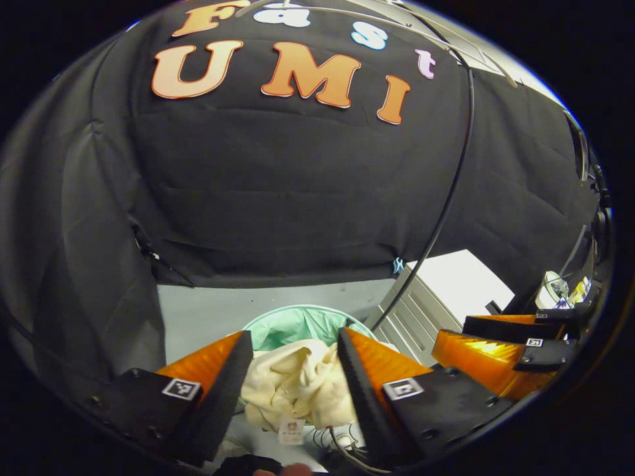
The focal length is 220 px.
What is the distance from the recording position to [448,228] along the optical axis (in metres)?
1.006

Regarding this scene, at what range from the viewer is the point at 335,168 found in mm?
786

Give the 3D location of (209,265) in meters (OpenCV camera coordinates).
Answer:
(-0.541, 0.158, 0.957)

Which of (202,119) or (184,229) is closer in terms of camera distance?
(202,119)

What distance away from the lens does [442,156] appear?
86.4 cm

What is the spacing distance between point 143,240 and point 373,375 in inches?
39.62

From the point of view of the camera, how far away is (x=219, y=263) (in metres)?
0.966

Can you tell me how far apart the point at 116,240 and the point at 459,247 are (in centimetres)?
170.6

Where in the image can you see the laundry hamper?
(301, 324)

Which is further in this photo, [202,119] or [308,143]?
[308,143]

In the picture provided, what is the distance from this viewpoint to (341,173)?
807 millimetres

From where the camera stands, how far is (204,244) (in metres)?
0.861

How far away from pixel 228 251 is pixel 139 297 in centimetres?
49.6

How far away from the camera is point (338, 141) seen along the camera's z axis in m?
0.715

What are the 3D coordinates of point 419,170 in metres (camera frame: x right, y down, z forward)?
(0.498, -0.362, 0.888)

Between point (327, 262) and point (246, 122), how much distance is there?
0.877m

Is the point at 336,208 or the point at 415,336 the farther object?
the point at 336,208

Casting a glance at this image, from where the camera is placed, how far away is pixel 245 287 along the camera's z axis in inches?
43.66
